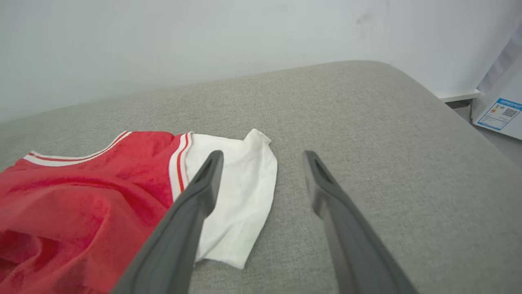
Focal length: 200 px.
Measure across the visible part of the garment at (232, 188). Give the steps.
Physical size ≈ 13.2 cm
Edge pixels: (229, 139), (239, 268)
Size in the image = √((239 − 229)² + (268 − 139)²) = 129 px
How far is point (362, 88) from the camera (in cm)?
31.3
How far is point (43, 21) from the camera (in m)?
0.41
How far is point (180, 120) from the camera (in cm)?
28.9
